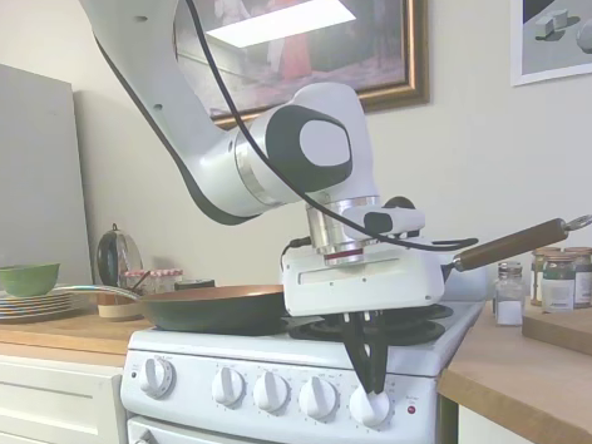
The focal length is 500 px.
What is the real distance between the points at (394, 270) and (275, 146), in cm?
18.2
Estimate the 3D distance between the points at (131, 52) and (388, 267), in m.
0.327
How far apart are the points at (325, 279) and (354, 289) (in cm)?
4.1
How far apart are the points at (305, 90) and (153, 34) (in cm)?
16.4
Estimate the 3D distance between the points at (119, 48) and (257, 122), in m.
0.139
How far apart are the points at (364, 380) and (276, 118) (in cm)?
30.7
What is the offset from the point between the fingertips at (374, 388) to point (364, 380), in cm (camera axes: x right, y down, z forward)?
-1.3, -1.0, -0.6
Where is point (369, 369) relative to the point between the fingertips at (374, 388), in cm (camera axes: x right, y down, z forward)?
-0.8, -2.4, -1.3
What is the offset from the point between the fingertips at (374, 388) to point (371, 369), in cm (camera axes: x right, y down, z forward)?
-0.6, -2.4, -1.5
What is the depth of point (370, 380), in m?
0.575
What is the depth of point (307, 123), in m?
0.467
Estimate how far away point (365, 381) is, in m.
0.580
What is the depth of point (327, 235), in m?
0.543
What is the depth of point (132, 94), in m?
0.500
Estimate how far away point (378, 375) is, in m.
0.573
